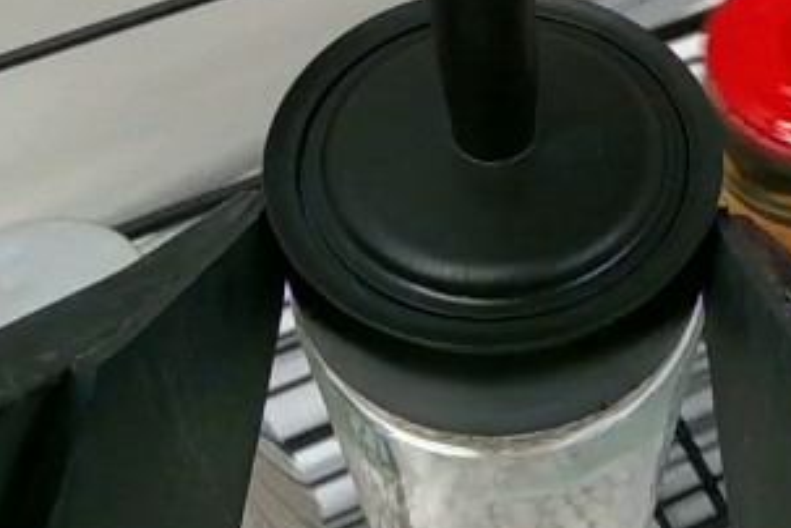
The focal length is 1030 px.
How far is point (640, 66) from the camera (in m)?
0.146
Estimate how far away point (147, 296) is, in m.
0.114
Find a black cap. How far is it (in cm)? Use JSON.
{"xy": [492, 165], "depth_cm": 13.4}
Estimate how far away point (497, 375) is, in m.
0.125
